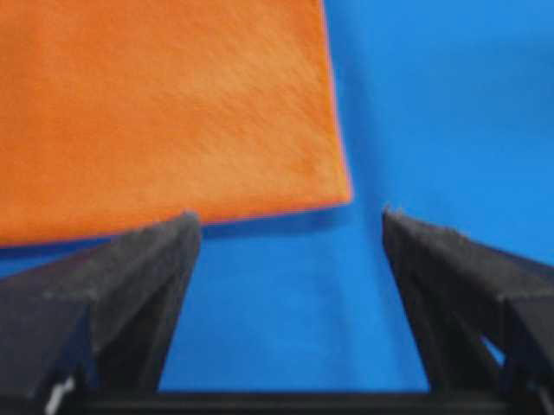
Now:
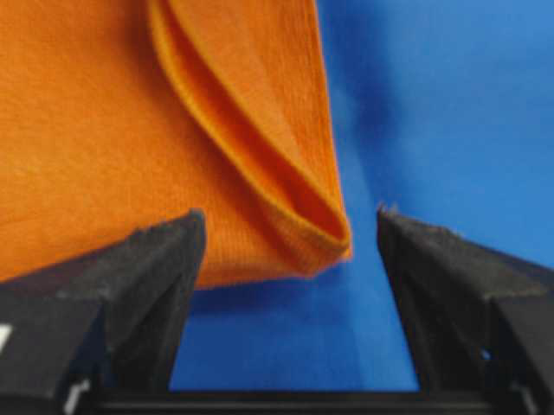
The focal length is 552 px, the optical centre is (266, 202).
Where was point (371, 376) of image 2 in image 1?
[345, 290]
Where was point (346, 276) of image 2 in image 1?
[330, 216]
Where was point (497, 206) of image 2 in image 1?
[446, 167]
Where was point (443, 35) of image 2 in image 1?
[414, 33]
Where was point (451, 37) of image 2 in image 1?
[420, 35]
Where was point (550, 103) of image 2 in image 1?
[492, 90]
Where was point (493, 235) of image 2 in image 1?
[442, 189]
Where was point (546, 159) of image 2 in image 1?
[486, 134]
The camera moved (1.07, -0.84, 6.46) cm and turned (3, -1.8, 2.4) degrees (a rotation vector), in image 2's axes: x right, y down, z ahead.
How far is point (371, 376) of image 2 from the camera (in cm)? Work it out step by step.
Match in image 1: (345, 290)
Lens distortion: small
Corrected for the turn = (345, 290) rotated by (-3, 1.8, -2.4) degrees = (368, 317)
Shift in y = 317 − 376 = -59 px
Pixels from centre = 317 − 202 = 115 px
Depth = (focal length × move down − pixels from centre × move ahead) ÷ shift = (552 × (-0.84) − 115 × 6.46) ÷ (-59) = (-463.68 − 742.9) ÷ (-59) = -1206.58 ÷ (-59) = 20.5 cm
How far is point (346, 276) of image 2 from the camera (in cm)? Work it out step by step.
Match in image 1: (330, 216)
Lens distortion: small
Corrected for the turn = (330, 216) rotated by (-3, 1.8, -2.4) degrees = (349, 242)
Shift in y = 242 − 276 = -34 px
Pixels from centre = 242 − 202 = 40 px
Depth = (focal length × move down − pixels from centre × move ahead) ÷ shift = (552 × (-0.84) − 40 × 6.46) ÷ (-34) = (-463.68 − 258.4) ÷ (-34) = -722.08 ÷ (-34) = 21.2 cm
